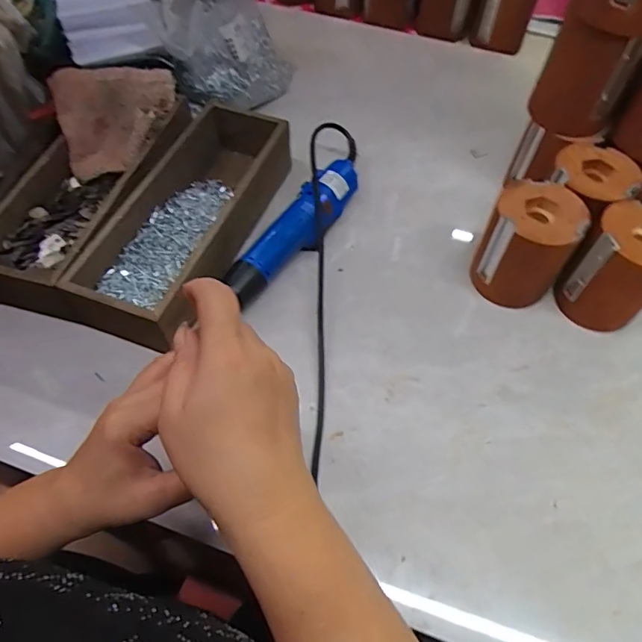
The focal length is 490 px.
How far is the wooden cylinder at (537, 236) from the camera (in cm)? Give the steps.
Endpoints: (559, 184), (493, 303)
True size ≈ 12.9 cm
Size in the image = √((559 − 493)² + (303 − 184)²) = 136 px
Distance from the camera = focal length × true size / size in the image = 490 × 12.9 / 136 = 46.5 cm
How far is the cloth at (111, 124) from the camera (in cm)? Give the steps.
Endpoints: (51, 94), (176, 94)
True size ≈ 13.5 cm
Size in the image = 176 − 51 = 125 px
Distance from the camera = focal length × true size / size in the image = 490 × 13.5 / 125 = 52.9 cm
